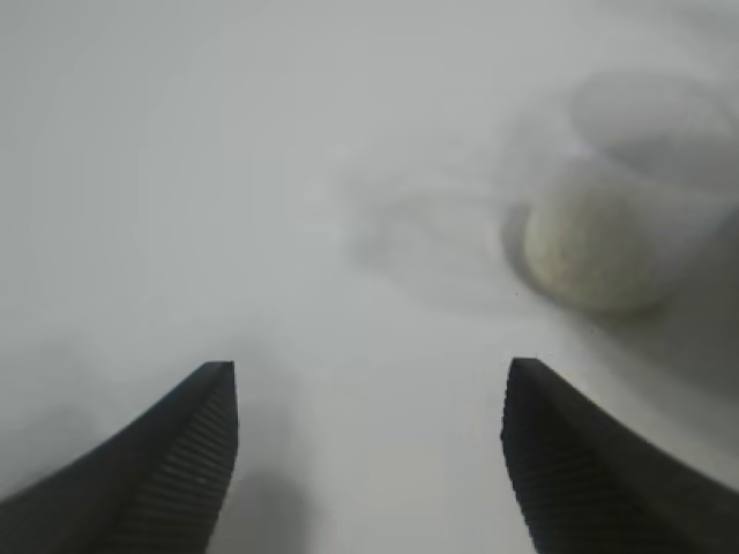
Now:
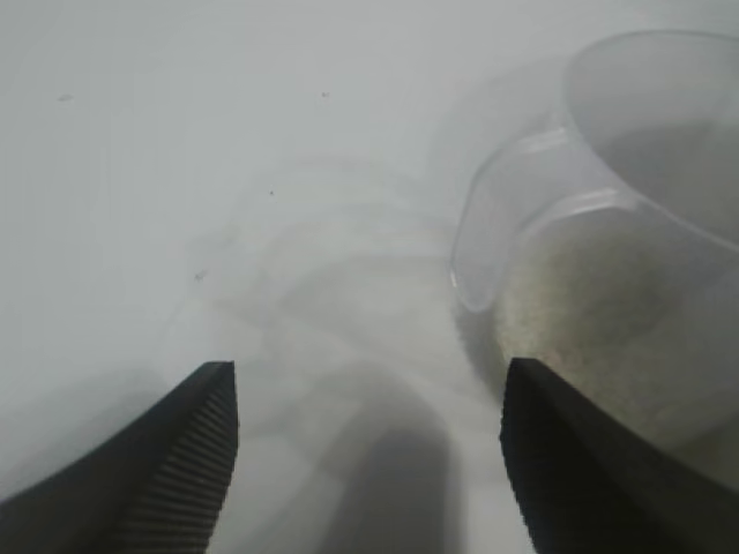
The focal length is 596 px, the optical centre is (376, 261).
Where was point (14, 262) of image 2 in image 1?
[233, 185]
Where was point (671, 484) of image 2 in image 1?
on the gripper
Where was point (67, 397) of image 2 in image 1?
[265, 261]
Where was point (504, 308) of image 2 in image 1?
[531, 248]
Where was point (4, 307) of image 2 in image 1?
[229, 209]
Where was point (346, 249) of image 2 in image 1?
[435, 202]
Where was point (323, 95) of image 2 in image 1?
[431, 101]
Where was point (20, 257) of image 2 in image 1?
[237, 182]
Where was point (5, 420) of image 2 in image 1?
[232, 267]
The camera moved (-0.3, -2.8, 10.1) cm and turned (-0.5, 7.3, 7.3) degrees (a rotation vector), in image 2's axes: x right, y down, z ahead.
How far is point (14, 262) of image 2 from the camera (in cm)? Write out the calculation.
Same point in image 1: (233, 185)
Lens distortion: small
Corrected for the turn = (233, 185) rotated by (0.5, -7.3, -7.3) degrees = (140, 201)
Shift in x = 140 - 14 = 126 px
Pixels from centre = 140 - 376 = -236 px
Depth = (focal length * move right - pixels from centre * move ahead) / shift = (596 * (-0.3) - (-236) * 10.1) / 126 = (-178.8 - (-2383.6)) / 126 = 2204.8 / 126 = 17.5 cm
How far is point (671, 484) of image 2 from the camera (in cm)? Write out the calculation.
Same point in image 1: it moves with the camera, so can't triangulate
Estimated depth ~ 7.6 cm
